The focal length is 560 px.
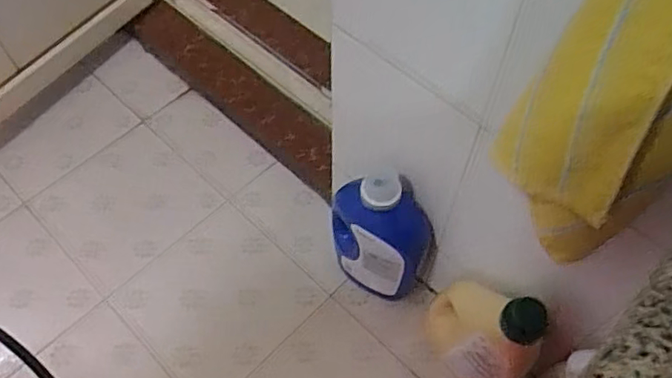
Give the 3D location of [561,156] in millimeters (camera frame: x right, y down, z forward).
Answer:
(199, -29, 492)

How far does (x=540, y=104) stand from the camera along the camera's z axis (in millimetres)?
483

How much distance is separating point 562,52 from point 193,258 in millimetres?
860

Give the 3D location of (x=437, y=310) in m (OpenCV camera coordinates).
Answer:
(0.175, 0.211, 0.968)

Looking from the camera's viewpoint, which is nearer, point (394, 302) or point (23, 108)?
point (394, 302)

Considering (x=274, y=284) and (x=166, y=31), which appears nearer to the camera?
(x=274, y=284)

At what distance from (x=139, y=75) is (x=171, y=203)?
372 millimetres

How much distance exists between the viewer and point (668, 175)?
0.476m

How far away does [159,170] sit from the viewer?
1.221 meters

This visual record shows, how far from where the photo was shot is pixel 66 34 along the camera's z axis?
1.262 metres

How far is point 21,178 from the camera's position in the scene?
4.001 feet

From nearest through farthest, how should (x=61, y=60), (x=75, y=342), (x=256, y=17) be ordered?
(x=75, y=342) < (x=61, y=60) < (x=256, y=17)

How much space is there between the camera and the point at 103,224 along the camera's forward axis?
3.765ft

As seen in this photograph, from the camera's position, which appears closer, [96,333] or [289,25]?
[96,333]

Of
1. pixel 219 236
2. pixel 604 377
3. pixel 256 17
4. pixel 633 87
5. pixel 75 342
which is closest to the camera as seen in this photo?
pixel 604 377

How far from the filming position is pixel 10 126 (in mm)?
1237

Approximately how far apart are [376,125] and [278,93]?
1.257ft

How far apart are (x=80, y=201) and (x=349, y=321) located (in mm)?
628

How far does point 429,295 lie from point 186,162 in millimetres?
601

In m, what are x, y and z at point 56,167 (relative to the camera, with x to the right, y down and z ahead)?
(-0.623, -0.049, 1.244)

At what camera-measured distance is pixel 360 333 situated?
0.975 m

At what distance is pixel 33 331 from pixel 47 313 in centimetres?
3.9

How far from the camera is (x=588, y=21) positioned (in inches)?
15.91
